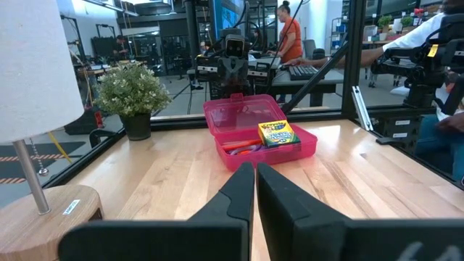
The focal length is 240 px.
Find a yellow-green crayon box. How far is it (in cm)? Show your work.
Location: (278, 135)
Opposite edges: (260, 136), (293, 130)
Size in pixels = sqrt((293 - 260)^2 + (136 - 130)^2) = 34 px
True size ≈ 7.6 cm
Distance from the camera = focal length * true size / size in pixels = 240 * 7.6 / 34 = 53.6 cm
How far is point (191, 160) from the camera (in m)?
0.543
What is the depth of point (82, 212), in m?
0.333
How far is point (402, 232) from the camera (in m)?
0.035
